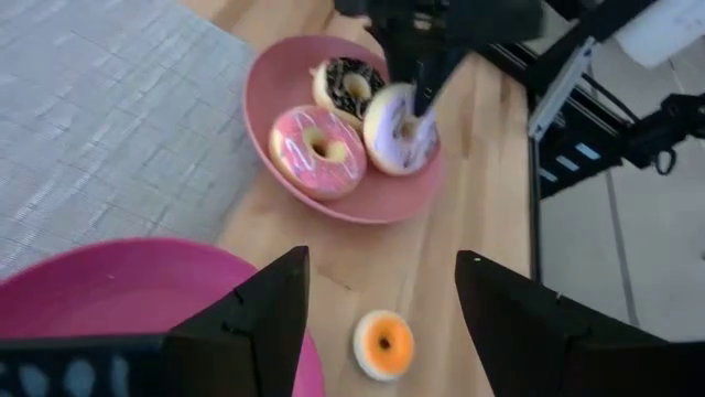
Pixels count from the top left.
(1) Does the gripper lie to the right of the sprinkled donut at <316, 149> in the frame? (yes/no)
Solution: yes
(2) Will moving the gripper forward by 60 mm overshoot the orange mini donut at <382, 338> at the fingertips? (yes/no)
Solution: no
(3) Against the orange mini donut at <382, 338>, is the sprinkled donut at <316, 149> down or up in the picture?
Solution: up
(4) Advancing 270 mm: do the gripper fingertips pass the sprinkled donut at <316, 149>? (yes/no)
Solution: yes
